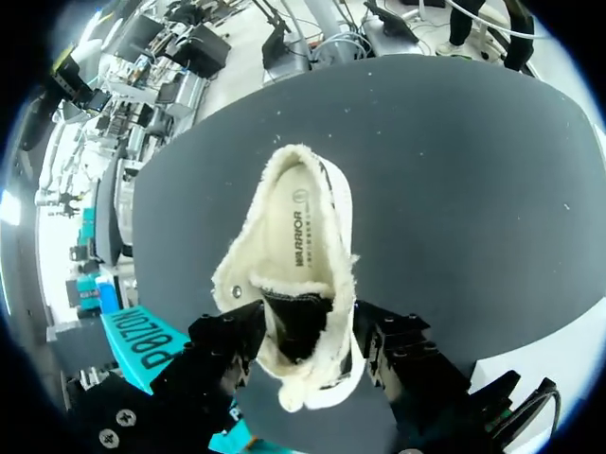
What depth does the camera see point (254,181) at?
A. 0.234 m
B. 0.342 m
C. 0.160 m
A. 0.234 m

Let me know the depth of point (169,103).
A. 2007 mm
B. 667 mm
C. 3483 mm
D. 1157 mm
D. 1157 mm

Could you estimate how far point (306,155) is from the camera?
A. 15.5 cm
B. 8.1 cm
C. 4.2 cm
A. 15.5 cm

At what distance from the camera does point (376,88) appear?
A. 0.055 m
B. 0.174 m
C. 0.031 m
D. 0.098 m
B. 0.174 m

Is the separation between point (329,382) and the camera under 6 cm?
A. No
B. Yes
A. No

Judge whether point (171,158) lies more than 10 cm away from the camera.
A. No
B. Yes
B. Yes

